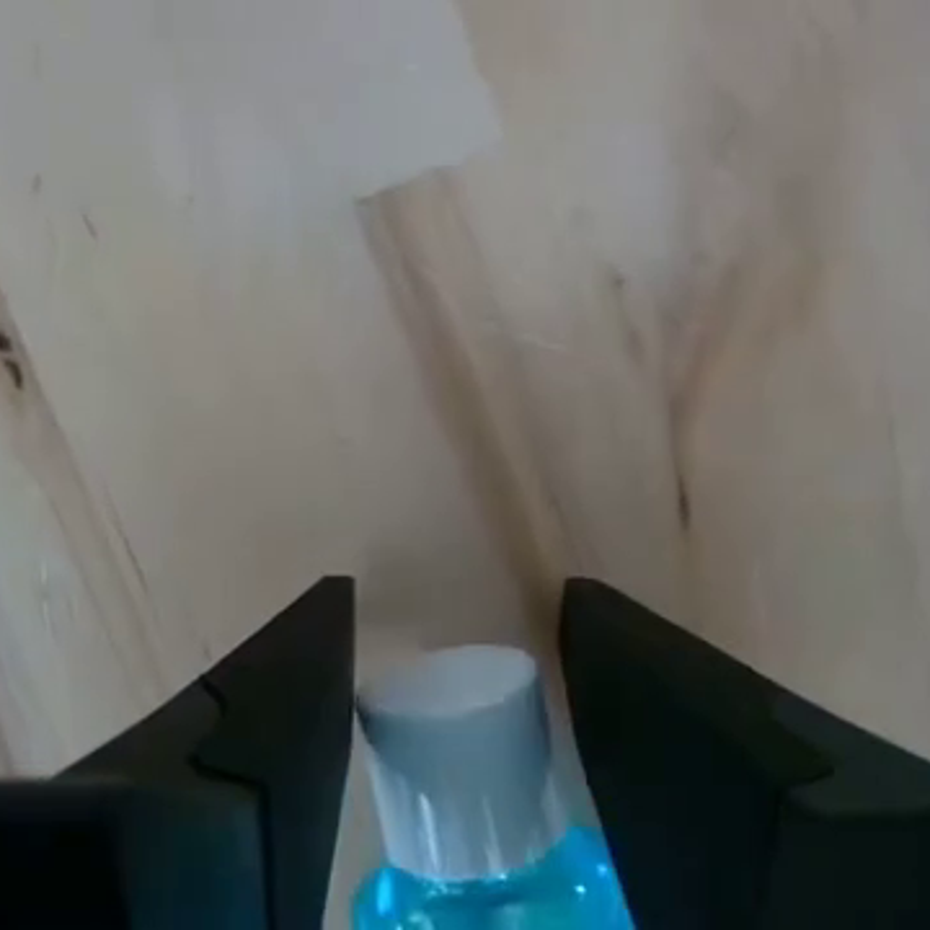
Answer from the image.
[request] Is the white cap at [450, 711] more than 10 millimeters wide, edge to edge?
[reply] yes
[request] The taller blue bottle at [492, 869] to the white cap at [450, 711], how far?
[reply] 21 millimeters
